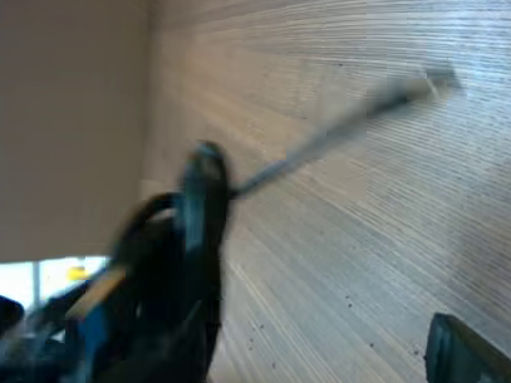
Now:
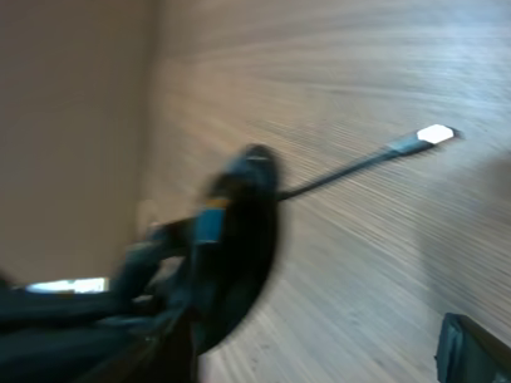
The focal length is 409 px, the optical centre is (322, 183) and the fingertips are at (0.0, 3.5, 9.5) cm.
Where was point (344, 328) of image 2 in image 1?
[339, 310]
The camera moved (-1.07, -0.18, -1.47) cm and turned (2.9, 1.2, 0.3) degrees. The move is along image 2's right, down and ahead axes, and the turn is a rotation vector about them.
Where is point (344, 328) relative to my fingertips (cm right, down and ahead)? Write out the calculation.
In image 1: (339, 310)
Lens distortion: small
Corrected for the turn = (339, 310) rotated by (-2.9, -1.2, -0.3) degrees = (331, 333)
Disparity in x = 331 − 344 = -13 px
Pixels from centre = 331 − 322 = 9 px
Depth = (focal length × move right − pixels from centre × move ahead) ÷ disparity = (409 × (-1.07) − 9 × (-1.47)) ÷ (-13) = (-437.63 − (-13.23)) ÷ (-13) = -424.4 ÷ (-13) = 32.6 cm
Right of the camera = (x − centre x) × depth ÷ focal length = (344 − 322) × 32.6 ÷ 409 = 1.8 cm
Down from the camera = (y − centre y) × depth ÷ focal length = (328 − 183) × 32.6 ÷ 409 = 11.6 cm
Offset = (right, down, depth) − fingertips = (1.8, 11.6, 32.6) − (0.0, 3.5, 9.5) = (1.8, 8.1, 23.1) cm
Between the fingers? no
